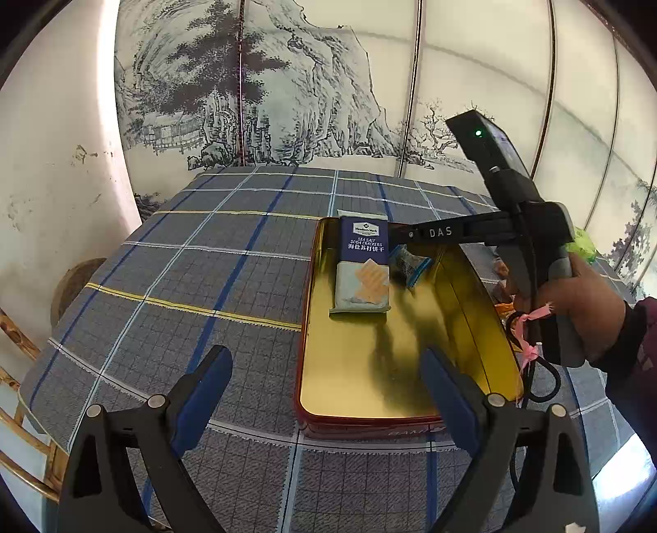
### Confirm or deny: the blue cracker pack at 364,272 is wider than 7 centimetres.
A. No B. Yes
A.

